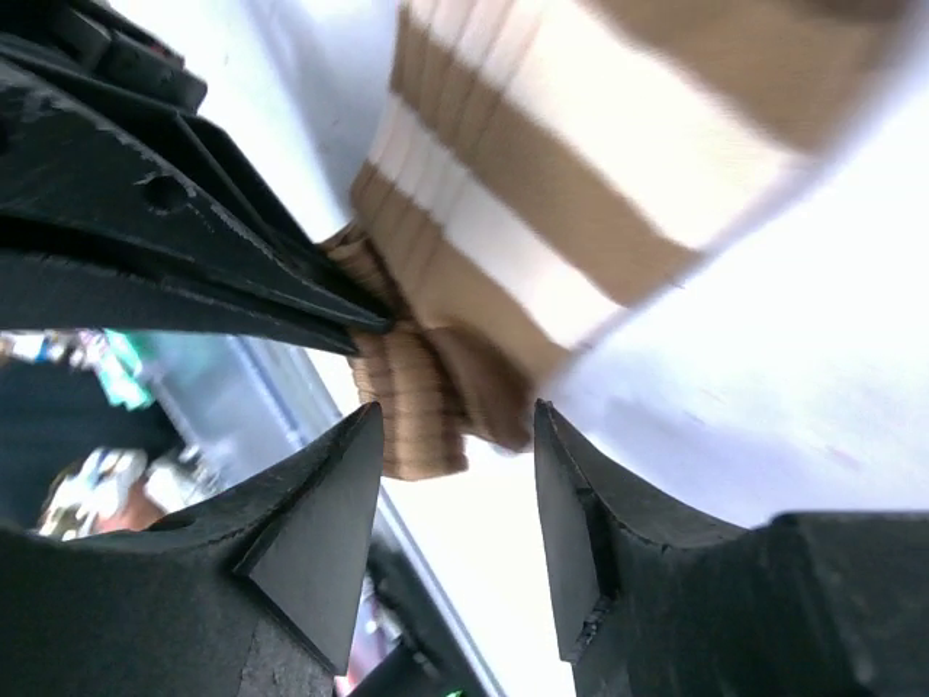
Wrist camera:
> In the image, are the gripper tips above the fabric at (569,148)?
No.
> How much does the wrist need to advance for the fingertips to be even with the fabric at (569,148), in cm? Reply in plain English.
The fabric at (569,148) lies ahead of the gripper tips, along the gripper axis, by 2.3 cm.
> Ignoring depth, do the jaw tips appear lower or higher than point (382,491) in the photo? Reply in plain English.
The jaw tips are higher in the photo.
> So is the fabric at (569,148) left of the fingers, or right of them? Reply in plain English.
Compared with the jaws, the fabric at (569,148) is off to the right.
